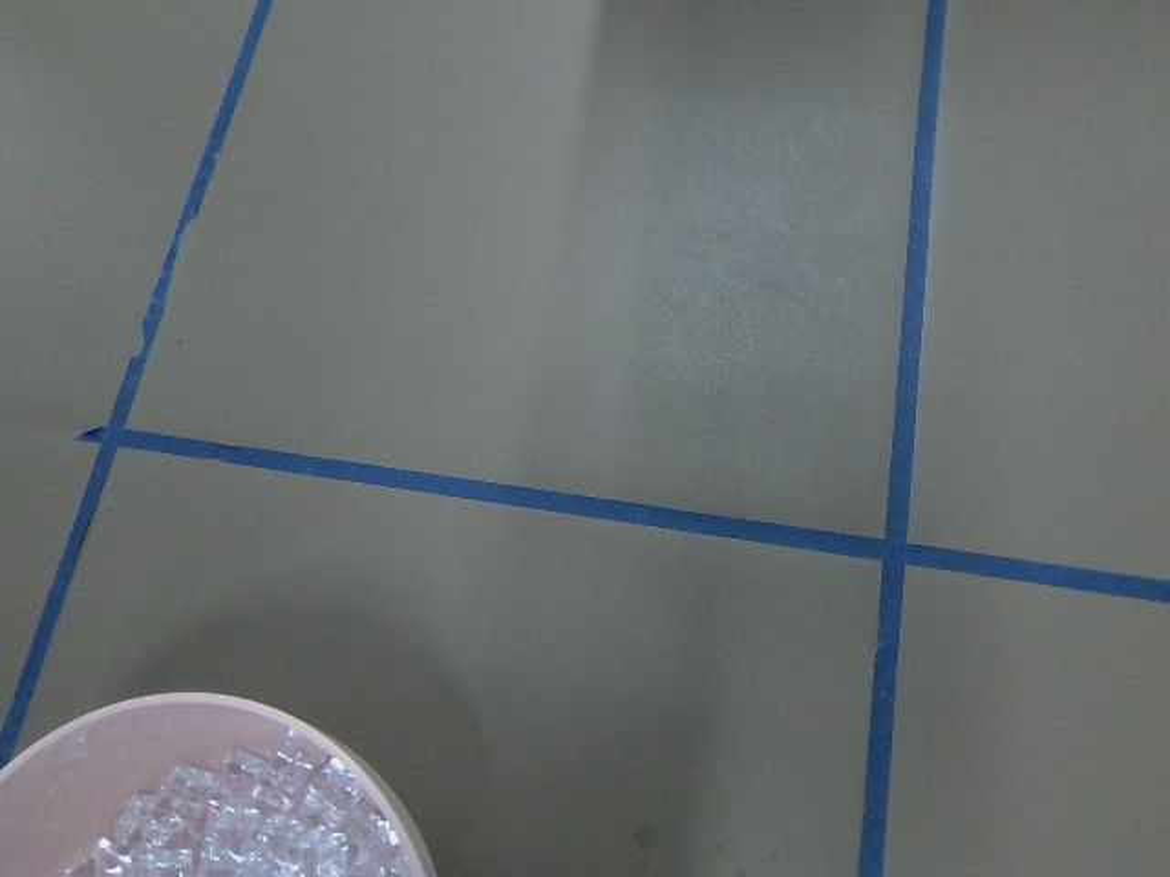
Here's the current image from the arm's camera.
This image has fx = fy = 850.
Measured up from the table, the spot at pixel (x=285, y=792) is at 3.5cm.
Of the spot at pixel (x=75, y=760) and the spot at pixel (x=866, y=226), the spot at pixel (x=866, y=226) is lower.
